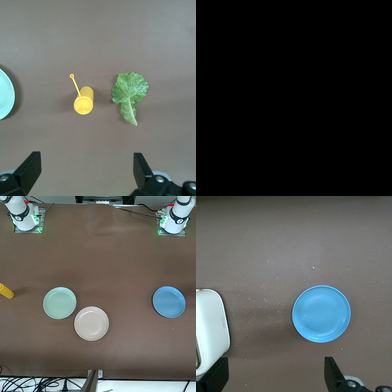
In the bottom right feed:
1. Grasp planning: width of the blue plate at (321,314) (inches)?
~7.8 inches
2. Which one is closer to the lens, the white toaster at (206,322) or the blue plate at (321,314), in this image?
the white toaster
